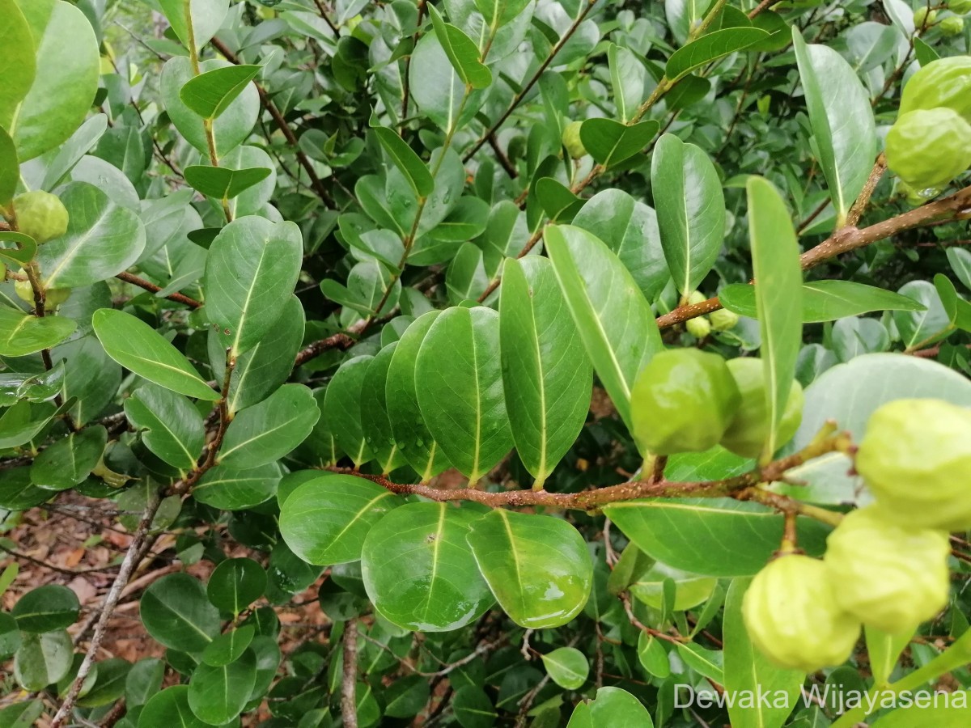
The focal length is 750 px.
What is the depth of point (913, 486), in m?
0.149
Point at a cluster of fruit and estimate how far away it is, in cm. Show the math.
Position in the image: (875, 543)
Edges: (786, 665), (970, 411)
Apparent size = √((970 - 786)² + (665 - 411)²) = 314 px
Real size ≈ 6.5 cm
Distance = focal length · real size / apparent size = 750 · 6.5 / 314 = 15.5 cm
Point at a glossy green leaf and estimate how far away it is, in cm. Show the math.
Position in the image: (775, 297)
Edges: (767, 180), (777, 448)
Apparent size = √((777 - 767)² + (448 - 180)²) = 268 px
Real size ≈ 6.0 cm
Distance = focal length · real size / apparent size = 750 · 6.0 / 268 = 16.8 cm
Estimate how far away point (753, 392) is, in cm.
18.8
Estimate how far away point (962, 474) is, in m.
0.147
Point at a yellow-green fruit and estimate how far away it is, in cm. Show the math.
Position in the image: (888, 571)
Edges: (829, 535), (945, 605)
Apparent size = √((945 - 829)² + (605 - 535)²) = 135 px
Real size ≈ 2.8 cm
Distance = focal length · real size / apparent size = 750 · 2.8 / 135 = 15.6 cm
